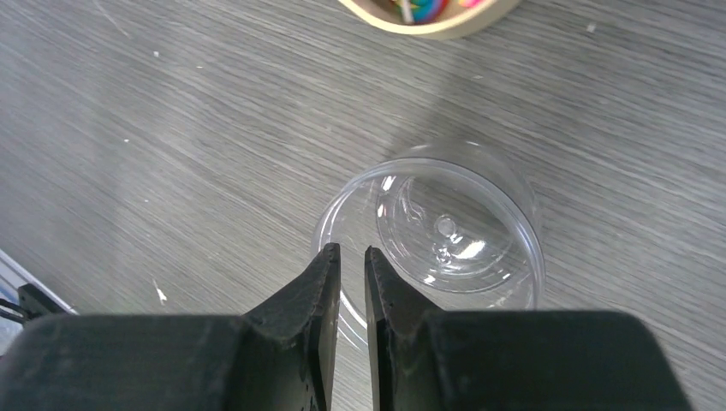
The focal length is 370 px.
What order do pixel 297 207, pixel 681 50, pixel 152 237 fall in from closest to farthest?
pixel 681 50 → pixel 297 207 → pixel 152 237

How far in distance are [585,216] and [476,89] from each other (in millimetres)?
71

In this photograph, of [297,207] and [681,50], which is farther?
[297,207]

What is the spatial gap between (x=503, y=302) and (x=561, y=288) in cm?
2.8

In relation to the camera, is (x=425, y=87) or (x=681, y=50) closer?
(x=681, y=50)

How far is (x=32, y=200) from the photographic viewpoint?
0.352 meters

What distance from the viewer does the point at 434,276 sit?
19.3 centimetres

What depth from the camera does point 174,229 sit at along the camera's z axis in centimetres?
27.3

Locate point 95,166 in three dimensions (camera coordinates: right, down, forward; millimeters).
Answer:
(-209, -35, 292)

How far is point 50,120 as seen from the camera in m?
0.300

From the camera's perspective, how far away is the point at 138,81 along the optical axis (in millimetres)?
244

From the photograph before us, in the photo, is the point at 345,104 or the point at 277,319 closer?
the point at 277,319

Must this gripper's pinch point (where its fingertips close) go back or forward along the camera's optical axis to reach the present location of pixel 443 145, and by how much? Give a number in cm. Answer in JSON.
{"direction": "forward", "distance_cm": 2.3}

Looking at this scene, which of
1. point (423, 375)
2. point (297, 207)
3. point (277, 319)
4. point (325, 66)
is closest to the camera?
point (423, 375)

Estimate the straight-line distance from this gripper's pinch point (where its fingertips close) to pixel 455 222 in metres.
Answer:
0.061

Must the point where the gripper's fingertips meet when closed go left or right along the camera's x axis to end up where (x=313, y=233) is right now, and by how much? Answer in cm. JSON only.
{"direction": "left", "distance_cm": 2.3}

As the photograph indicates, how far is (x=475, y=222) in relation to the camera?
178 mm

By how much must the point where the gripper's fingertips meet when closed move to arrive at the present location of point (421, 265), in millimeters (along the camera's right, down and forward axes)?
(36, 11, 46)

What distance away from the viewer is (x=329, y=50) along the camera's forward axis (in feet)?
0.594

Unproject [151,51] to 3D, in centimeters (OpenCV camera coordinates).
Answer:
(-13.1, -10.0, 23.1)

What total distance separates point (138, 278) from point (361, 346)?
8.24 inches

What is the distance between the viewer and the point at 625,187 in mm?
146

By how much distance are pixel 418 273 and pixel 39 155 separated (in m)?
0.347

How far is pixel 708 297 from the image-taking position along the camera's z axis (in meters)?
0.145

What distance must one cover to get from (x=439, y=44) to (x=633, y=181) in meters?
0.096

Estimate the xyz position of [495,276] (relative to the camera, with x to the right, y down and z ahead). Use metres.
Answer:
(0.067, 0.032, 0.180)

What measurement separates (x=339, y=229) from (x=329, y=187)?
0.024 meters
